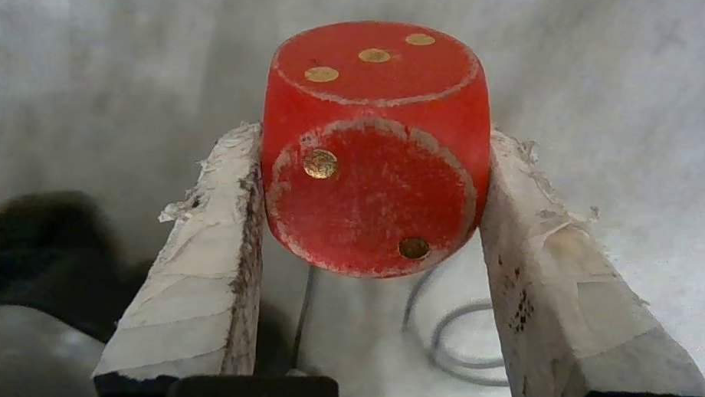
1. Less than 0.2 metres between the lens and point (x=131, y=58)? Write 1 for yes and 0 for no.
0
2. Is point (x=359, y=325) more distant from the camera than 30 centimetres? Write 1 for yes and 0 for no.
1
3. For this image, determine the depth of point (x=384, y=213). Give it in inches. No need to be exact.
4 inches
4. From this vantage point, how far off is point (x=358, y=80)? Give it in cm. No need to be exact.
10 centimetres
